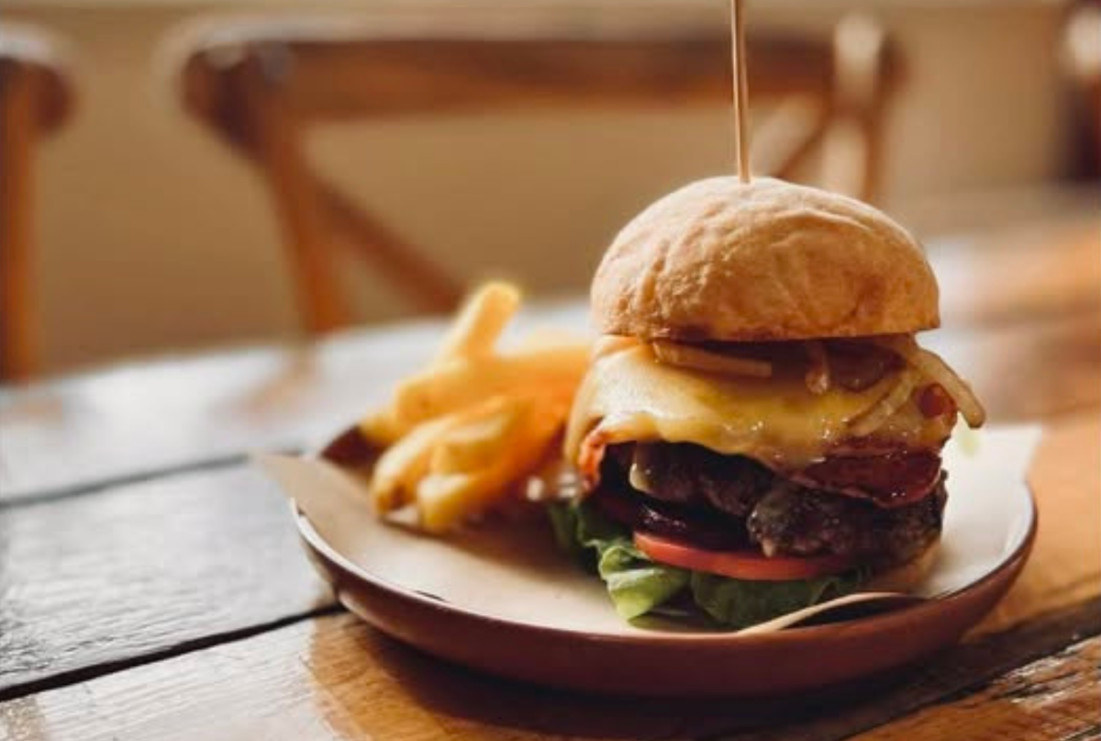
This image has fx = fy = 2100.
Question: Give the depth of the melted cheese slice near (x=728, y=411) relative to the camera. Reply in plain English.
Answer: The picture puts the melted cheese slice near (x=728, y=411) at a depth of 61.0 cm.

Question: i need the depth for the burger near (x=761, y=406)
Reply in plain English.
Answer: The distance between the lens and the burger near (x=761, y=406) is 61.0 cm.

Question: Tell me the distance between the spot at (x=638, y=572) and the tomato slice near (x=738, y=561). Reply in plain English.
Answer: The 3D distance between the spot at (x=638, y=572) and the tomato slice near (x=738, y=561) comes to 3.0 cm.

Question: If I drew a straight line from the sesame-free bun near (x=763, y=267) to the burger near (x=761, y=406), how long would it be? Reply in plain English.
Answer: The distance from the sesame-free bun near (x=763, y=267) to the burger near (x=761, y=406) is 4.1 cm.

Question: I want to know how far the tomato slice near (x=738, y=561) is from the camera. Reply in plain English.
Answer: Judging by eye, the tomato slice near (x=738, y=561) is 60.8 cm from the camera.

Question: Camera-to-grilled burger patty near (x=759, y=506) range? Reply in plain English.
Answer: In this image, the depth of the grilled burger patty near (x=759, y=506) is roughly 61.2 cm.

